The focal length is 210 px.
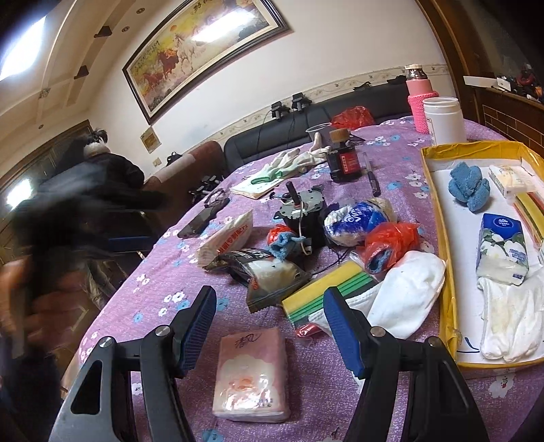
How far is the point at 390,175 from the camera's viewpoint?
0.984 feet

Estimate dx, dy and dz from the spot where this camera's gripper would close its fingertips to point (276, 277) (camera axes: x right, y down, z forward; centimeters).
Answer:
(0.6, 0.3, 6.4)

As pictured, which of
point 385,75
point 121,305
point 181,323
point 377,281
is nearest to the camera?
point 181,323

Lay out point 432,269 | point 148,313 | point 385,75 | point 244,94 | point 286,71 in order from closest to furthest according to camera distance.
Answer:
point 432,269 → point 148,313 → point 385,75 → point 286,71 → point 244,94

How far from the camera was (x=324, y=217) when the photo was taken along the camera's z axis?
0.739 feet

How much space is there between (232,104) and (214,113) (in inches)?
8.79

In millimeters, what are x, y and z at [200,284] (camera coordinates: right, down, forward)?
(-102, 75, 297)

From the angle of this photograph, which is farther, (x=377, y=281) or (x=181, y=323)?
(x=377, y=281)

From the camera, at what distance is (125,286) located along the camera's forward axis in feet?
1.33

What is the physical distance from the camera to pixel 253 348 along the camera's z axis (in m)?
0.15

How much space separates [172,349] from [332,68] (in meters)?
1.84

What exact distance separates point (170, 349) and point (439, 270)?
0.564 ft

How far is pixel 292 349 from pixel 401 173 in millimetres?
315

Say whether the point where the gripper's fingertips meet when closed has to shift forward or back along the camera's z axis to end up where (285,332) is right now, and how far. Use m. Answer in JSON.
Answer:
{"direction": "forward", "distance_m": 0.047}

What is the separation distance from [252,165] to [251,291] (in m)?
0.67

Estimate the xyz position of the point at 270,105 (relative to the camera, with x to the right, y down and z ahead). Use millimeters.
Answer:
(16, -1124, 1565)

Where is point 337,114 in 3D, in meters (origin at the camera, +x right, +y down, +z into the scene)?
(0.484, -0.847, 1.238)

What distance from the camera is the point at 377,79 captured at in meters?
1.12

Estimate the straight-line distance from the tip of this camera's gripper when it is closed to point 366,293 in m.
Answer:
0.08

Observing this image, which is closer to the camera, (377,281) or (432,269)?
(432,269)

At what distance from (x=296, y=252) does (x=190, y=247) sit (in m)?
0.27

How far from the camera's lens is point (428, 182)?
0.21 m

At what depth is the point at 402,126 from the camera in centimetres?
45.2

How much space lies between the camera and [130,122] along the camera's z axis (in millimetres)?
2054

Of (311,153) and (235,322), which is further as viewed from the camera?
(311,153)

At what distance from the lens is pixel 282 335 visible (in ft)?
0.52

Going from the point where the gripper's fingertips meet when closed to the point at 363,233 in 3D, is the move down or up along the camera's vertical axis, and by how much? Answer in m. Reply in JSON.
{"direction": "up", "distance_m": 0.039}
